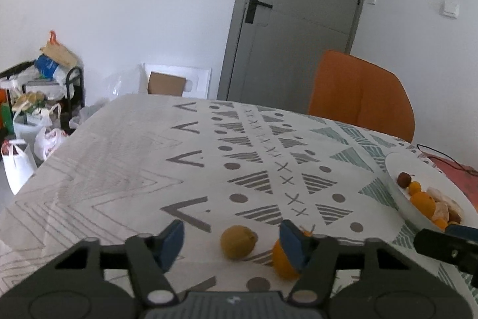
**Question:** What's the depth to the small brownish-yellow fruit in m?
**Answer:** 0.18

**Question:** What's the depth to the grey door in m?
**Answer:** 1.41

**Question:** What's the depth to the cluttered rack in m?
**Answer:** 1.22

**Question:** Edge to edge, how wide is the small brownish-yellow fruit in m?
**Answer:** 0.03

